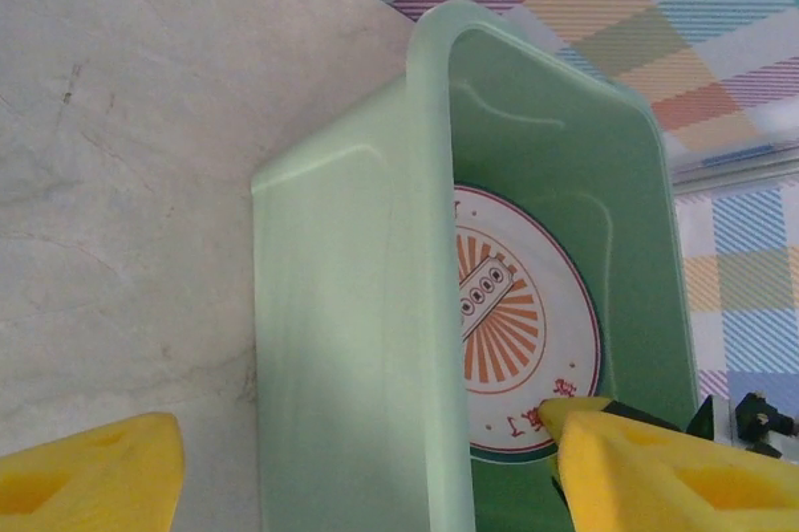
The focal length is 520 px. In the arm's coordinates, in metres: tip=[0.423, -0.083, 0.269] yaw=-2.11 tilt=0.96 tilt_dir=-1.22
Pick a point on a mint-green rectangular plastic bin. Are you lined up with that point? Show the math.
Mint-green rectangular plastic bin: at (384, 327)
Spot straight below the gripper: (55, 396)
Offset right in the picture ≈ 0.084 m
Offset up in the picture ≈ 0.029 m
Picture right, in the arm's axes = (cos(yaw), sin(yaw)) = (cos(-2.11), sin(-2.11)) = (-0.513, -0.858)
Picture up, in the arm's axes = (-sin(yaw), cos(yaw)) = (0.858, -0.513)
Move = offset right * picture right + offset up * picture up = 0.084 * (-0.513, -0.858) + 0.029 * (0.858, -0.513) = (-0.018, -0.087) m
Goal = tip + move = (0.423, -0.083) + (-0.018, -0.087) = (0.405, -0.170) m
Length of the move = sqrt((-0.018)^2 + (-0.087)^2) = 0.089 m
Lined up (within 0.02 m)? 0.089 >= 0.02, so no
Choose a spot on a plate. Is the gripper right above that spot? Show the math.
Plate: at (531, 340)
Spot straight below the gripper: (55, 396)
Offset right in the picture ≈ 0.230 m
Offset up in the picture ≈ 0.029 m
Picture right, in the arm's axes = (cos(yaw), sin(yaw)) = (cos(-2.11), sin(-2.11)) = (-0.513, -0.858)
Picture up, in the arm's axes = (-sin(yaw), cos(yaw)) = (0.858, -0.513)
Move = offset right * picture right + offset up * picture up = 0.230 * (-0.513, -0.858) + 0.029 * (0.858, -0.513) = (-0.093, -0.212) m
Goal = tip + move = (0.423, -0.083) + (-0.093, -0.212) = (0.330, -0.295) m
Length of the move = sqrt((-0.093)^2 + (-0.212)^2) = 0.232 m
Lined up (within 0.02 m)? 0.232 >= 0.02, so no
